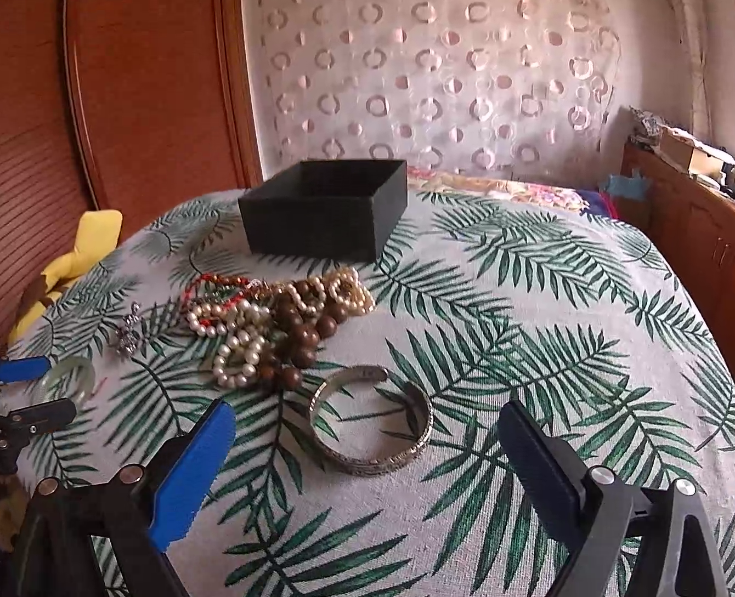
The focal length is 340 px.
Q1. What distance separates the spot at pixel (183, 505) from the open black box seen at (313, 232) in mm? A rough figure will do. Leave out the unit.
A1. 239

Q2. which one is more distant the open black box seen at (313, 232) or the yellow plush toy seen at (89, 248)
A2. yellow plush toy

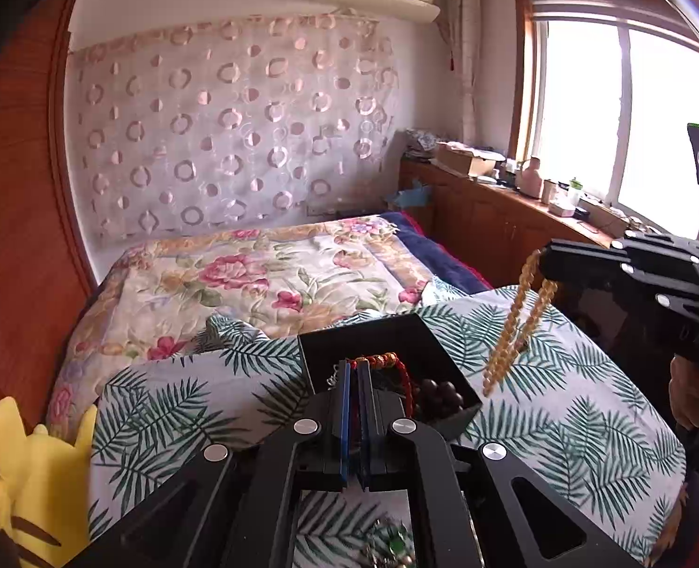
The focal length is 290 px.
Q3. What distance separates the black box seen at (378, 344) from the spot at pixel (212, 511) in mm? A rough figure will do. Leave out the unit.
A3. 266

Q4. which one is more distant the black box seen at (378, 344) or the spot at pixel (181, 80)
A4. spot at pixel (181, 80)

